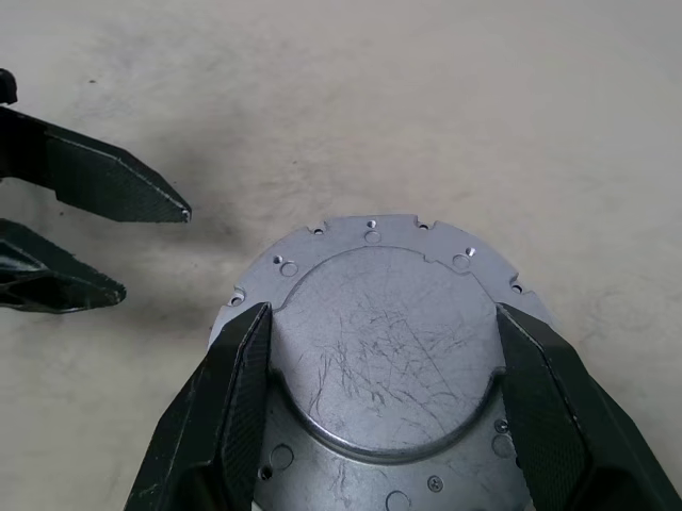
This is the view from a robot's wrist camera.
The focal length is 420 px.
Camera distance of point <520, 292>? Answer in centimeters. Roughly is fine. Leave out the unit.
11
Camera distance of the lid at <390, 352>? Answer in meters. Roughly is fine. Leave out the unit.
0.10
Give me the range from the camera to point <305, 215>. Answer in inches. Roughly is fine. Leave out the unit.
8
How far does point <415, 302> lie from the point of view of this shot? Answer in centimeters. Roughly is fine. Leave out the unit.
11
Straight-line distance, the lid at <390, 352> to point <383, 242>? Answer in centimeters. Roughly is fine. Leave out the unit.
3
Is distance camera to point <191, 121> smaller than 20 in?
yes
